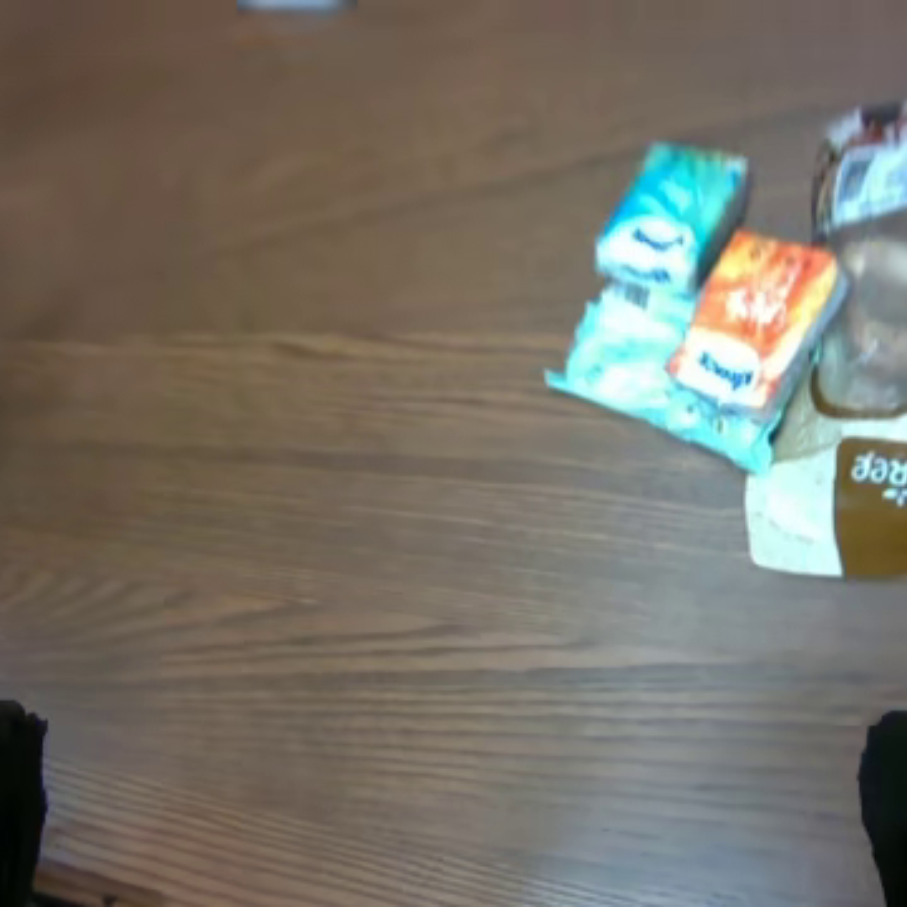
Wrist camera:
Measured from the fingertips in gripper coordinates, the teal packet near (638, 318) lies 81 millimetres right, 39 millimetres down and 328 millimetres forward.
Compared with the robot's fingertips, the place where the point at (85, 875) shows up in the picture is lower.
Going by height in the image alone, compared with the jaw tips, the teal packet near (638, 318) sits higher.
